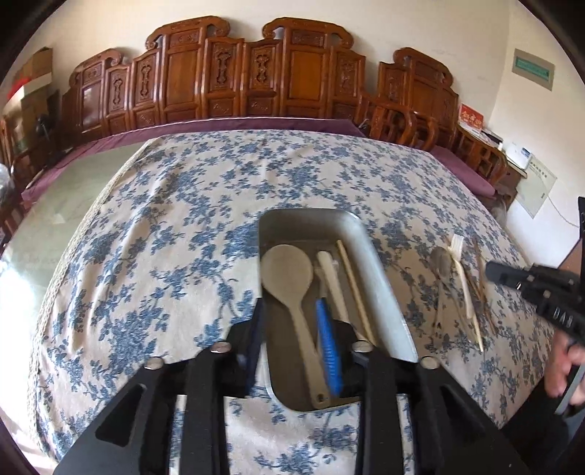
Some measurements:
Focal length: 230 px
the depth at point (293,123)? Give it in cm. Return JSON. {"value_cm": 100.9}
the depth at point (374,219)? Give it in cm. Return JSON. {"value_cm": 35.3}
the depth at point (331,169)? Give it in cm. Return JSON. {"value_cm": 45.5}
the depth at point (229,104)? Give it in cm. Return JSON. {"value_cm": 102.4}
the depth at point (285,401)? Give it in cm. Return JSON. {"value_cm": 16.4}
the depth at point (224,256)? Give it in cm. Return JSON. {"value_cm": 27.0}
